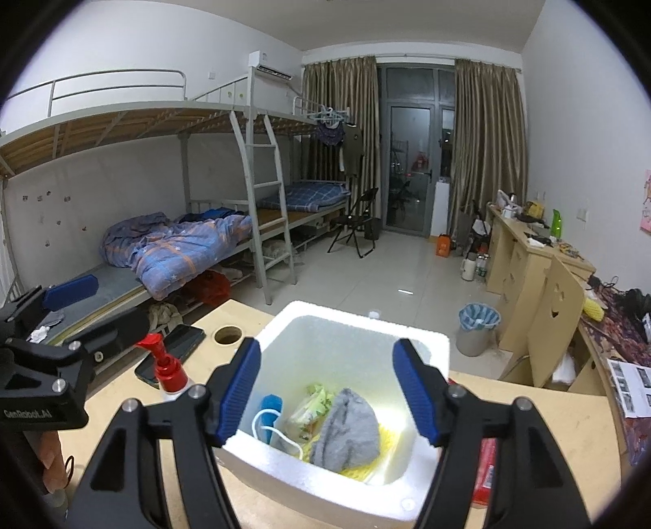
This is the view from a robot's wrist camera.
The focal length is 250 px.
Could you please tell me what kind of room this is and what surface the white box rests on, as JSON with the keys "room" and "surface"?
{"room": "dormitory", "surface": "light wooden desk"}
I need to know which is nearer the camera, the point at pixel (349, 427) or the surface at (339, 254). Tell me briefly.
Pretty sure it's the point at pixel (349, 427).
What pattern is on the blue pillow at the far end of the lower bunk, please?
A checked pattern
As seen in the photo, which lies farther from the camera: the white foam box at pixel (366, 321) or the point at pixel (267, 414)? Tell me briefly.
The more distant is the white foam box.
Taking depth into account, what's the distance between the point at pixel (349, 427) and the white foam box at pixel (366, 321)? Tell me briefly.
About 11cm, straight-line.
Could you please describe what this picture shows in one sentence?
A fisheye view of a dormitory-style room with metal bunk beds on the left, desks on the right, and black gripper jaws with blue pads in front of a white box holding a grey cloth and other small items.
